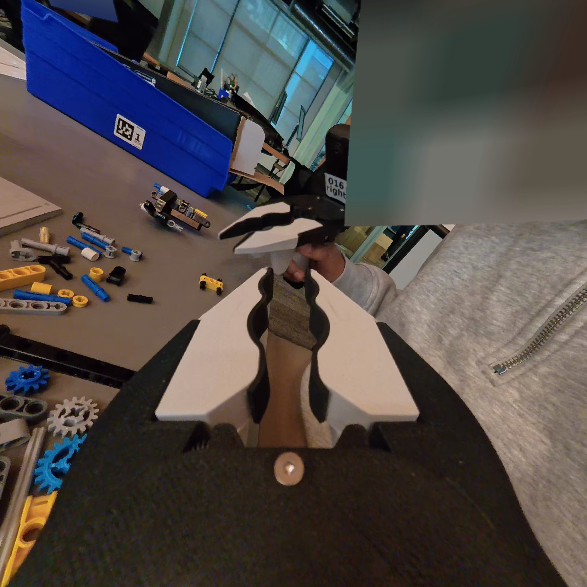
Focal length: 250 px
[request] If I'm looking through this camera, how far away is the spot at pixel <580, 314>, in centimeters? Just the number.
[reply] 16.2
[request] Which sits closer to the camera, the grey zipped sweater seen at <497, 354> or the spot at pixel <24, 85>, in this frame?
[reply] grey zipped sweater seen at <497, 354>
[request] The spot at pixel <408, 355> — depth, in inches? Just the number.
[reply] 3.2
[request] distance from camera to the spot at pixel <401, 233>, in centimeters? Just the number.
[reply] 405.4
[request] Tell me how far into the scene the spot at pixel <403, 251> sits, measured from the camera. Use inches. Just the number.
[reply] 28.8
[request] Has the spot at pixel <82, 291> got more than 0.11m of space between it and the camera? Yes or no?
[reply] Yes
